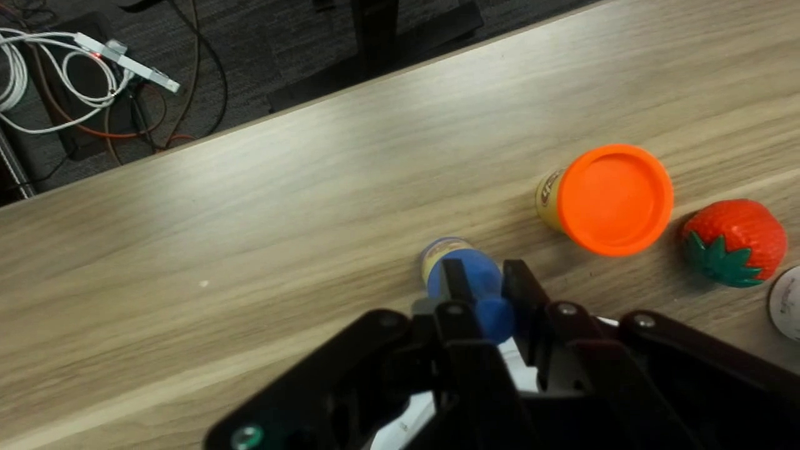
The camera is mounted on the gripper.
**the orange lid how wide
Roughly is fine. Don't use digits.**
Five centimetres

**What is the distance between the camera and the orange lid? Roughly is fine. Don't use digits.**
Twenty-one centimetres

